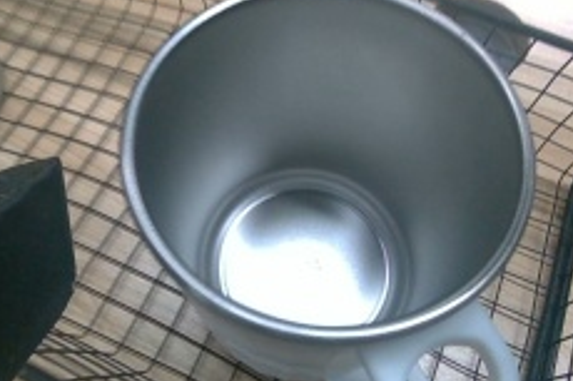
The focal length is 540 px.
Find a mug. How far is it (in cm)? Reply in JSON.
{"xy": [327, 165], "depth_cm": 20.0}
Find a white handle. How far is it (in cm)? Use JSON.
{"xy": [389, 374], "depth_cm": 10.0}
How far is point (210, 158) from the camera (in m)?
0.172
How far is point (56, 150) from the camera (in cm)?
22.6
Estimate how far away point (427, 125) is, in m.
0.155
